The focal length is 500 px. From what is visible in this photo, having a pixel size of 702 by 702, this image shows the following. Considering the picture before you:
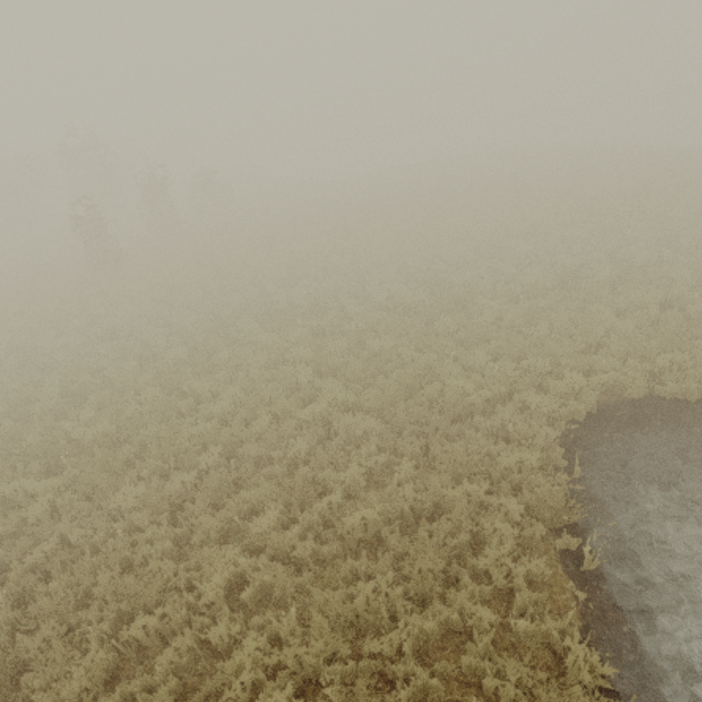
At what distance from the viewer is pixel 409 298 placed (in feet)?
50.3

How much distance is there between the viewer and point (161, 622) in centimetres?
603

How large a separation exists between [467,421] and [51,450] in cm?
844

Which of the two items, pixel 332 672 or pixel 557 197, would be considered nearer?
pixel 332 672

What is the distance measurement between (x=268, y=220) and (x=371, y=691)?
2609cm

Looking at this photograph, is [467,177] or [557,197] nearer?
[557,197]

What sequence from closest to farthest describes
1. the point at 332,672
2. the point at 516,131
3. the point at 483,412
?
the point at 332,672
the point at 483,412
the point at 516,131

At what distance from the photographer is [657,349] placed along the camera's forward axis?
36.8ft

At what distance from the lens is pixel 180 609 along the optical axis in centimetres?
649

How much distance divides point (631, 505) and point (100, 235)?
24.6 metres

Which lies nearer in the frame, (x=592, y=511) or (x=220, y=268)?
(x=592, y=511)

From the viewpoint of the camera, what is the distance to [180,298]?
18.5m

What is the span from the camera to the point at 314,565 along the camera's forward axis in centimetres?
710

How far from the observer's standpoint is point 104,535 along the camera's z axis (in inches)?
300

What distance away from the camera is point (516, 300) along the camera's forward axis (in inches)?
588

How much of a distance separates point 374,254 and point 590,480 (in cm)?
1345

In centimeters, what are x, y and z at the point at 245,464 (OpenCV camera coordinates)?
(-189, 203, 873)

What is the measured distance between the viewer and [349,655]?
5.77 m

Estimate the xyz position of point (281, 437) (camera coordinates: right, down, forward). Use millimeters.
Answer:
(-1440, 1804, 10186)

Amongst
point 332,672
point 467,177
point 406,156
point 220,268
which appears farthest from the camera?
point 406,156

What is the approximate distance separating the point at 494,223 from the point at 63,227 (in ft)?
102
